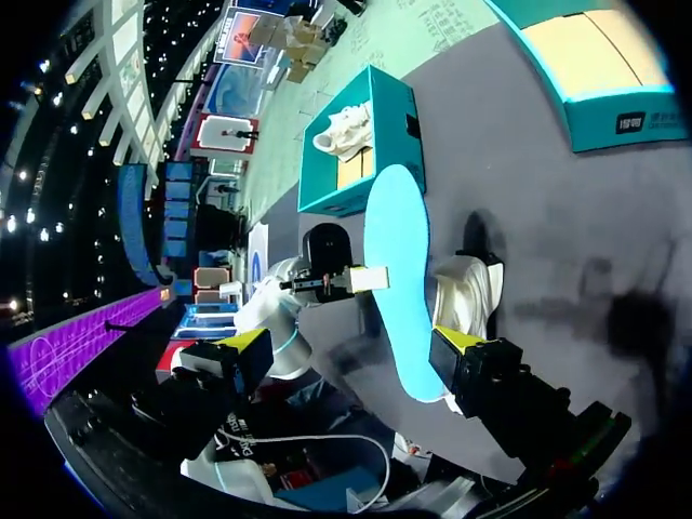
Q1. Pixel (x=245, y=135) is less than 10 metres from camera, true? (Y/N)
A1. Y

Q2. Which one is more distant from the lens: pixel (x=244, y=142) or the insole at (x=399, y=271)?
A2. pixel (x=244, y=142)

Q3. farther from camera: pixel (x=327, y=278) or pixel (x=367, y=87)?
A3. pixel (x=367, y=87)

